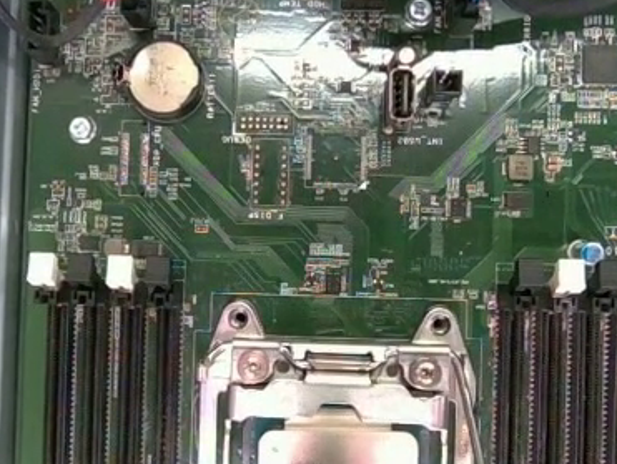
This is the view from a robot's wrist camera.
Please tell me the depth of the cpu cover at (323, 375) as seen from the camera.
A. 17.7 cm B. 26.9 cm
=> A
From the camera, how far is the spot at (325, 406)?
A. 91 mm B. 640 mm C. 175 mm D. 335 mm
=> C
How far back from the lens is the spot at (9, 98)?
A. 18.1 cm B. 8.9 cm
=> A
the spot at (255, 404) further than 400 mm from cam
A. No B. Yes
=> A
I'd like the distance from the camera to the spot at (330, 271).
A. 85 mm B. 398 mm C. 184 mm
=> C
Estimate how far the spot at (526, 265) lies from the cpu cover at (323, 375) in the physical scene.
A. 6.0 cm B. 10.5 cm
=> A
